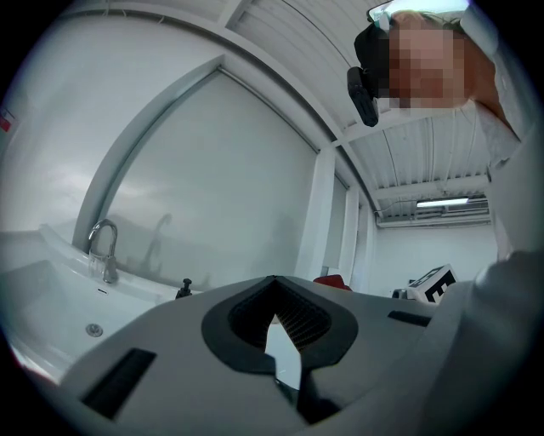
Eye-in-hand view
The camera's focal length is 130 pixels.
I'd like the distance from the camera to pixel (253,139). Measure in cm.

Roughly 105.1 centimetres.

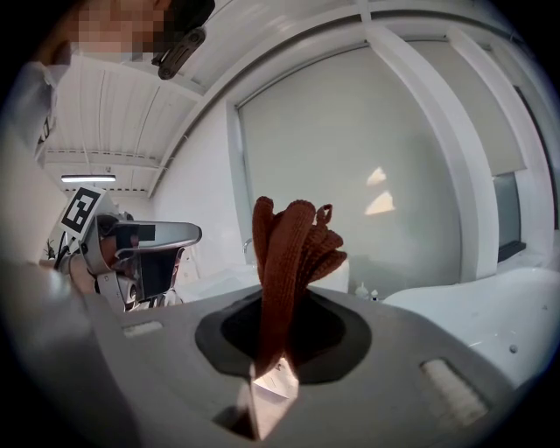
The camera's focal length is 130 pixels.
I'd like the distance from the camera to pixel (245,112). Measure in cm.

Roughly 126.9 centimetres.

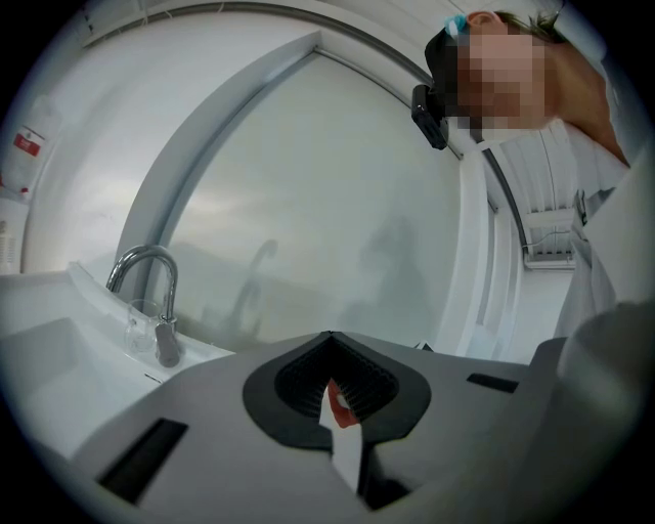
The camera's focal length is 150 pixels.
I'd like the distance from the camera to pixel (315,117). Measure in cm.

Roughly 59.3 centimetres.

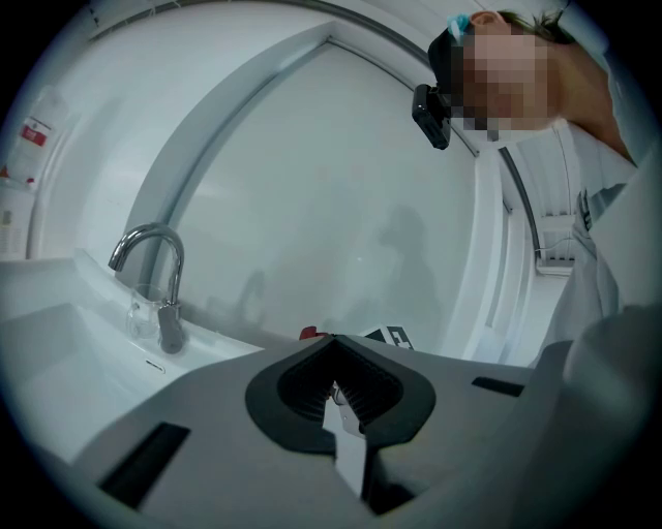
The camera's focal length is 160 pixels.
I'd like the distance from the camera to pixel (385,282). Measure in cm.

Roughly 66.1 centimetres.

